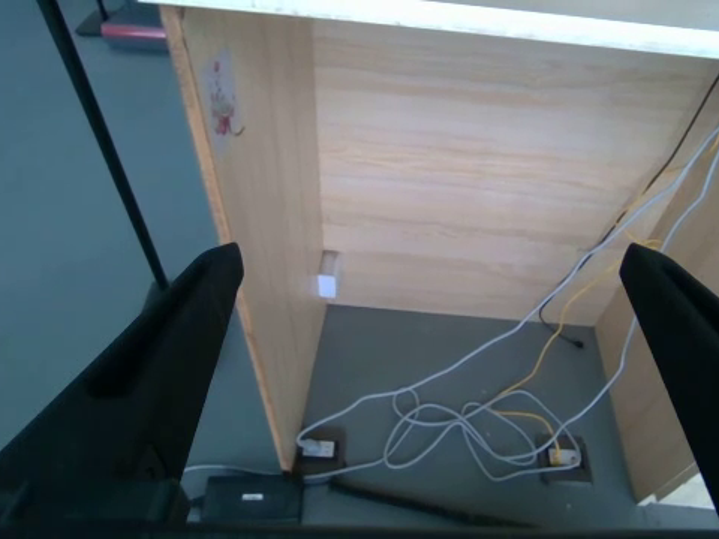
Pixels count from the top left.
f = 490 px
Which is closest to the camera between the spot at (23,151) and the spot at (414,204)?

spot at (414,204)

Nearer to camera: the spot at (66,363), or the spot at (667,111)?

spot at (667,111)

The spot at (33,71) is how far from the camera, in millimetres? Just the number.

2001

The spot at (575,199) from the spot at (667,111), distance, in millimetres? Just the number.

234

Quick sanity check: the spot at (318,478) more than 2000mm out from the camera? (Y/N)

N

